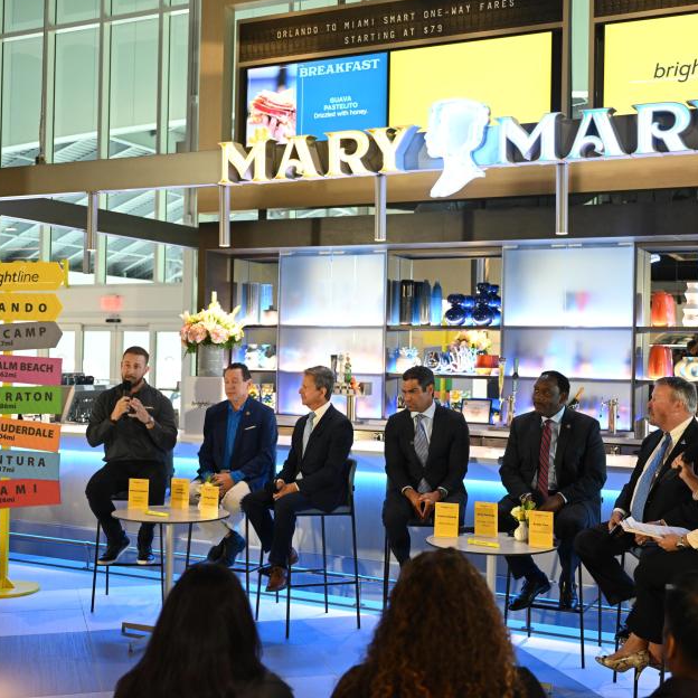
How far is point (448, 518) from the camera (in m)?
4.445
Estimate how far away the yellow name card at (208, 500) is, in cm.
494.5
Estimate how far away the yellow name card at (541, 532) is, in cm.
424.6
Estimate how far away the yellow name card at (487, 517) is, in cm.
443.8
